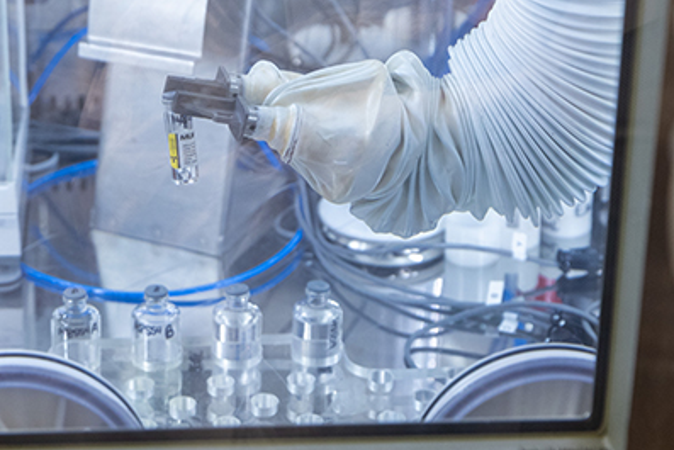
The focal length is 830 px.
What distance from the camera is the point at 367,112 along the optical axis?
25.2 inches

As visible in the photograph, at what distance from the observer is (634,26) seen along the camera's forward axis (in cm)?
49

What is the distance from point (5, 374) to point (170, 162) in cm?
18

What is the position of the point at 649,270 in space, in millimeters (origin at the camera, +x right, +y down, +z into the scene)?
(193, 28, 511)

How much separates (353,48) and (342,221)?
209 millimetres

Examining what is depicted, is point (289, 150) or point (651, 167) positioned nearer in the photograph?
point (651, 167)

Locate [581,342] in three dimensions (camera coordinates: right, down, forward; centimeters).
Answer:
(18, 8, 60)

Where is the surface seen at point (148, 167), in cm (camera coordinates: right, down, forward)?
(-15, -5, 66)

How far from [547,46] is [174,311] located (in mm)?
353

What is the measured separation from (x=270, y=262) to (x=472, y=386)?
0.19 m

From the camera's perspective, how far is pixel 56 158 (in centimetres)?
66

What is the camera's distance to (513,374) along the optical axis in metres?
0.64

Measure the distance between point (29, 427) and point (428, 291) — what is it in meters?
0.37

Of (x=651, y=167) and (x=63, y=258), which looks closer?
(x=651, y=167)

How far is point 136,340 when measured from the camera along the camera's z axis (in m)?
0.71

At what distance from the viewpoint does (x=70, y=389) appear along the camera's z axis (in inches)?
24.3

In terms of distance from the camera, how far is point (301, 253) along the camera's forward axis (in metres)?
0.71

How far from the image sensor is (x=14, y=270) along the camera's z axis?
64 cm

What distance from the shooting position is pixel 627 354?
53 cm

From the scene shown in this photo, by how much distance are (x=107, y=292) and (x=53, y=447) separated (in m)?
0.16

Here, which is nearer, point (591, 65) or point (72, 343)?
point (591, 65)
